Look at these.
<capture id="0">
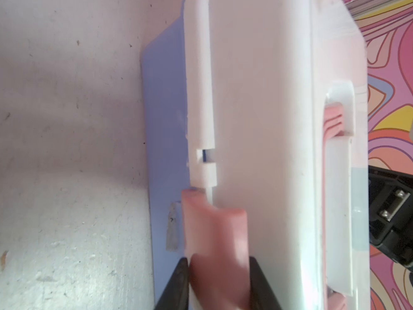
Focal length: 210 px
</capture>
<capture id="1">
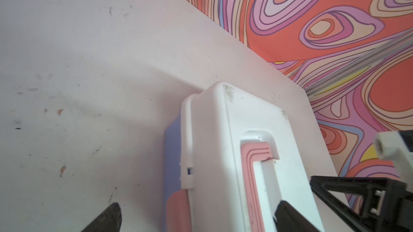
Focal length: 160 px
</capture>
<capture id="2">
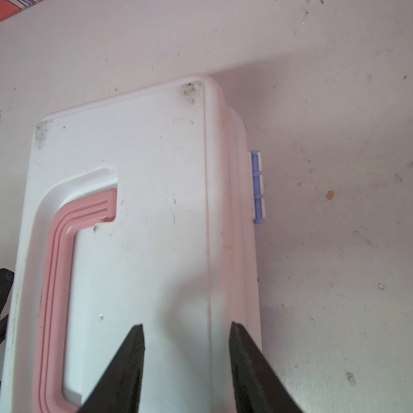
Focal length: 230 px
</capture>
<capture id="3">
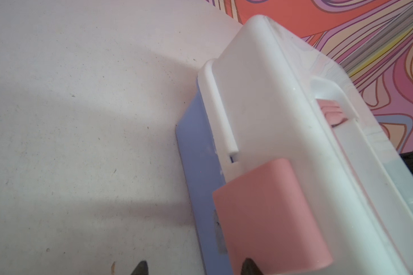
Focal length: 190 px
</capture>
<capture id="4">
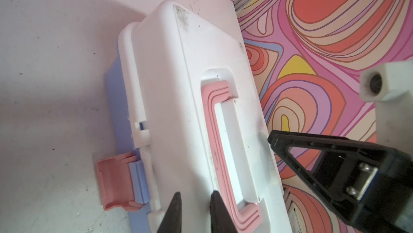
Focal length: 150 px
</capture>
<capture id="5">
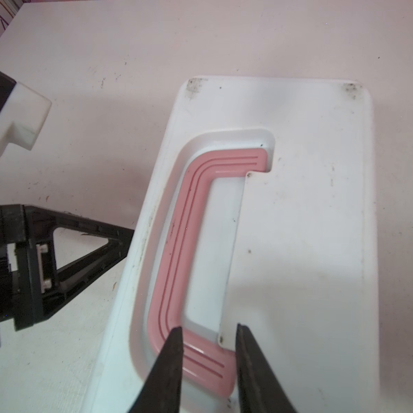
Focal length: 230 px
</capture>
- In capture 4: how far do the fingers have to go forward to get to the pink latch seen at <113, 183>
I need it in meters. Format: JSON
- {"answer_m": 0.046}
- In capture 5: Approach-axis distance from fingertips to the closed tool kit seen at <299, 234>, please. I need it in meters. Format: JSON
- {"answer_m": 0.047}
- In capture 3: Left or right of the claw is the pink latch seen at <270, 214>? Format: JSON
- {"answer": "right"}
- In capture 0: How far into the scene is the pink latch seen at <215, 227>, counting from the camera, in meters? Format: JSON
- {"answer_m": 0.075}
